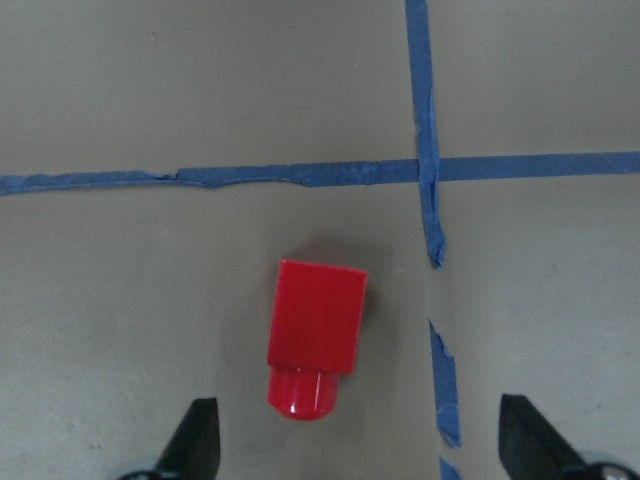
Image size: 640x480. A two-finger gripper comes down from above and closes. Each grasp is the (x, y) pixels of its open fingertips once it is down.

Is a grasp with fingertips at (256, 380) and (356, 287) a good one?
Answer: No

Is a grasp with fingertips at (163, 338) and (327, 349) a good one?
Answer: No

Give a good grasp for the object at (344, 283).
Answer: [[239, 324], [372, 342]]

